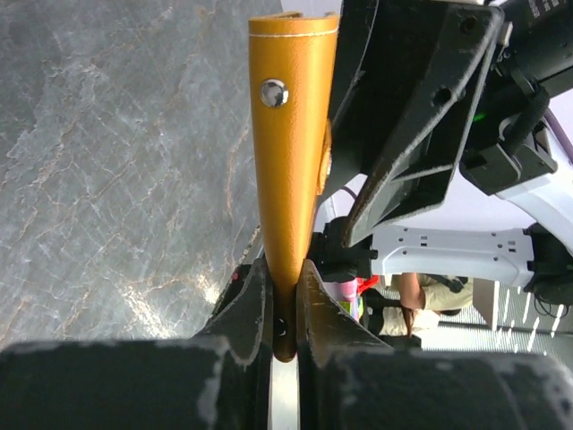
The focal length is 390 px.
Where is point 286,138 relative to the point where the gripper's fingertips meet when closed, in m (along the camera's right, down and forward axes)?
(0.000, -0.038, -0.054)

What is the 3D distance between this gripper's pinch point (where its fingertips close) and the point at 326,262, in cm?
39.6

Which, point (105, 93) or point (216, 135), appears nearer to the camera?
point (105, 93)

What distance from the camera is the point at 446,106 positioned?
0.580ft

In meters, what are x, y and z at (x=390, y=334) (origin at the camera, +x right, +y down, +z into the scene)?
(1.059, 1.212, 3.906)

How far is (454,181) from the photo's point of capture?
30.63 inches

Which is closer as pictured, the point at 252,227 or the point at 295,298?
the point at 295,298

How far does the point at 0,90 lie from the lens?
8.72 inches

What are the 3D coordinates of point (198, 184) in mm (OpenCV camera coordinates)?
(-91, -31, 405)

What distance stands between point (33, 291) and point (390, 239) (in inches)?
15.91

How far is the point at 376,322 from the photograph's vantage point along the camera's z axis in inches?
154.49

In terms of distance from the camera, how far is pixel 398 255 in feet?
1.652

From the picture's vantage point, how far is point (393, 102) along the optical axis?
19.7cm

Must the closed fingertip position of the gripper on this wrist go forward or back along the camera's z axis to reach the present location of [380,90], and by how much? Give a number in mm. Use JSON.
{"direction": "forward", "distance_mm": 52}

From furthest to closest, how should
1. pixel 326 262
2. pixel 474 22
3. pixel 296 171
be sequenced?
pixel 326 262, pixel 474 22, pixel 296 171

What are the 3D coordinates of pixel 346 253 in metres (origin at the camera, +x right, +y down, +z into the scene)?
(0.082, 0.053, 0.524)

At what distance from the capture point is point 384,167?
17.8 cm

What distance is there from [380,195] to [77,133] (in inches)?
8.38

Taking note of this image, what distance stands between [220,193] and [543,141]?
317 mm

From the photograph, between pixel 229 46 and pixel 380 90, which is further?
pixel 229 46

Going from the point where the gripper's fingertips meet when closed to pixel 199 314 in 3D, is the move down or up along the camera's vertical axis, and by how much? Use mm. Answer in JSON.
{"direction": "down", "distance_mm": 86}

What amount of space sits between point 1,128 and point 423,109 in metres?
0.231

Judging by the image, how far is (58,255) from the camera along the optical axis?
255mm

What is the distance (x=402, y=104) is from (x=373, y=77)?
2.2 cm

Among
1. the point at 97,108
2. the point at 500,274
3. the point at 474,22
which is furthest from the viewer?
the point at 500,274

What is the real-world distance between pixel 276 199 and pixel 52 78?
0.226 meters

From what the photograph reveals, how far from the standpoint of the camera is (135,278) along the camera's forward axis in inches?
12.59
